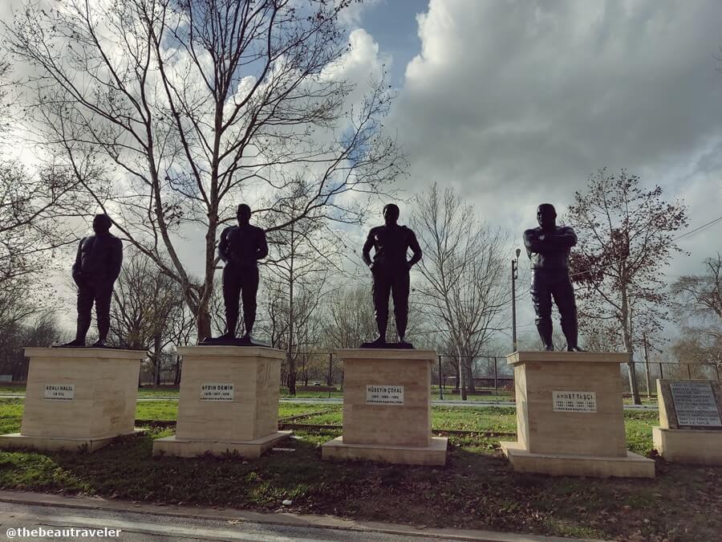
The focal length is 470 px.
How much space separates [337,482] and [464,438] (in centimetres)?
288

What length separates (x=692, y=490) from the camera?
5.00 meters

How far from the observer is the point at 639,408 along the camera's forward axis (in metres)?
13.9

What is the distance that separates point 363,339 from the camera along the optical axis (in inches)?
1457

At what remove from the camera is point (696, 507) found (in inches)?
180

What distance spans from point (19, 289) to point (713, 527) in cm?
2138

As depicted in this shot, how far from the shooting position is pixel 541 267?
6.54m

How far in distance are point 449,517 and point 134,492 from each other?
129 inches

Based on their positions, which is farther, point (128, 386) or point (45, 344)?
point (45, 344)

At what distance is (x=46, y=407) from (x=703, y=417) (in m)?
9.18

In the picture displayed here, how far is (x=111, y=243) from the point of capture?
303 inches

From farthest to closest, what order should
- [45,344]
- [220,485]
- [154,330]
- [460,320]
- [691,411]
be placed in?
[45,344], [154,330], [460,320], [691,411], [220,485]

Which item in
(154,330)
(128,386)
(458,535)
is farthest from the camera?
(154,330)

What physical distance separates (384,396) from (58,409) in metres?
4.86

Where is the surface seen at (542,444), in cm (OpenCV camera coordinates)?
(221, 211, 568)

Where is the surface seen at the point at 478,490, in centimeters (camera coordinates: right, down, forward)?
(124, 231, 493)

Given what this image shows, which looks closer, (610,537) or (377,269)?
(610,537)

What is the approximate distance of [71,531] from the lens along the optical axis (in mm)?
3891

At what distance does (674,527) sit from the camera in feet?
13.5

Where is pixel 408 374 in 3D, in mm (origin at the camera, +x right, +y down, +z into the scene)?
(631, 1367, 6172)

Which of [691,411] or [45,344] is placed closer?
[691,411]

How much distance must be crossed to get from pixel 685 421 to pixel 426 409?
337 cm

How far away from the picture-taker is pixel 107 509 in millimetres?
4504
